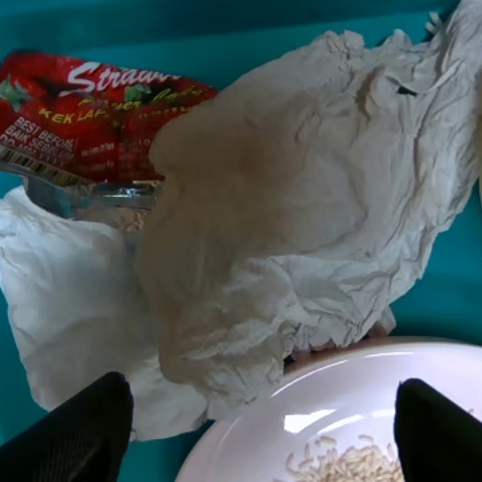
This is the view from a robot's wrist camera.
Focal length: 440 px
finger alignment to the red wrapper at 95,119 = Left 4.8 cm, up 4.9 cm
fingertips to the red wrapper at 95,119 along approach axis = 5.7 cm
